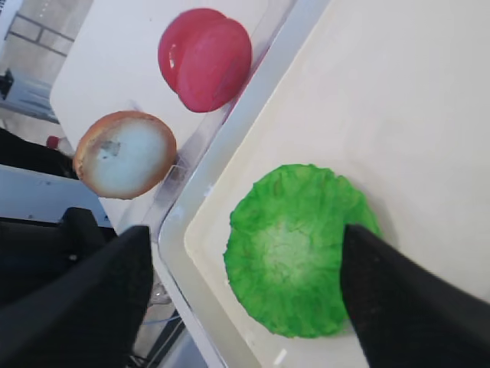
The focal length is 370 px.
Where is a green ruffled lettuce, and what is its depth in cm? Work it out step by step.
Position in the image: (283, 254)
Edge pixels: (265, 326), (327, 168)
Apparent size = √((327 − 265)² + (326 − 168)²) = 170 px
Actual size ≈ 12.0 cm
Distance = focal length × actual size / apparent size = 370 × 12.0 / 170 = 26.1 cm
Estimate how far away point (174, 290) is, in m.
0.361
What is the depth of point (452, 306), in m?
0.072
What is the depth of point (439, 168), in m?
0.235
